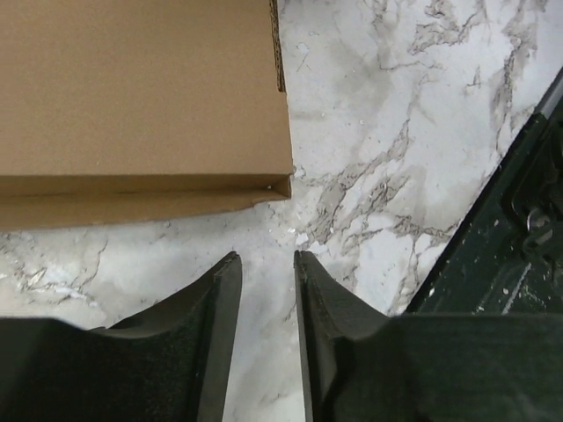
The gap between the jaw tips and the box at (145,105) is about 8.1 cm.
